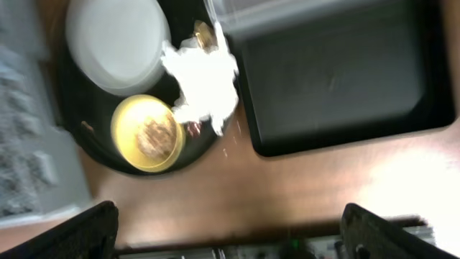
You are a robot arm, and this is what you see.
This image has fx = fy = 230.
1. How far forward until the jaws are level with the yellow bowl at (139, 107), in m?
0.299 m.
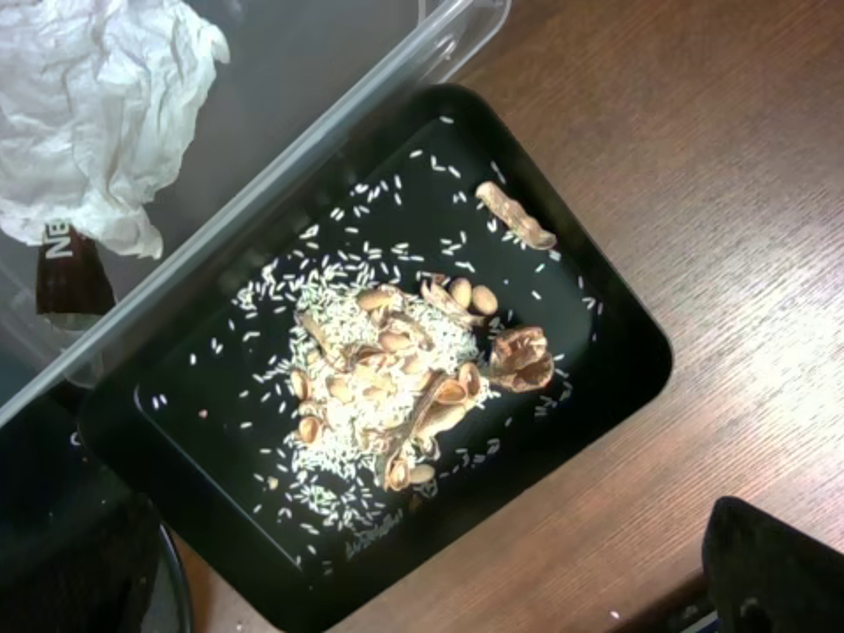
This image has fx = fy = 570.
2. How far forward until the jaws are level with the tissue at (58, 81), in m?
0.186 m.
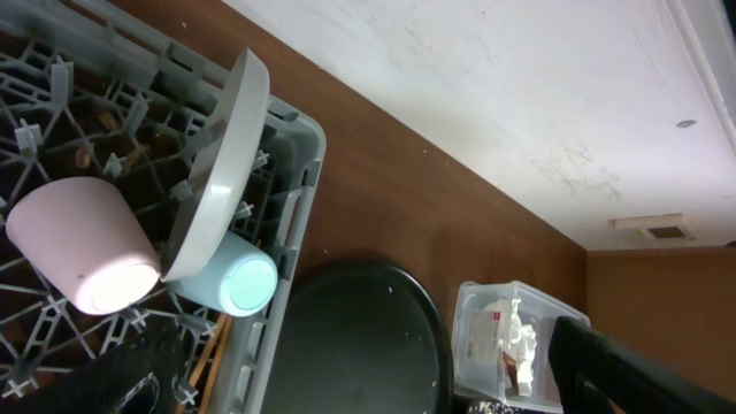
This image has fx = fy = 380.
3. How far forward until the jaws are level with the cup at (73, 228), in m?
0.148 m.
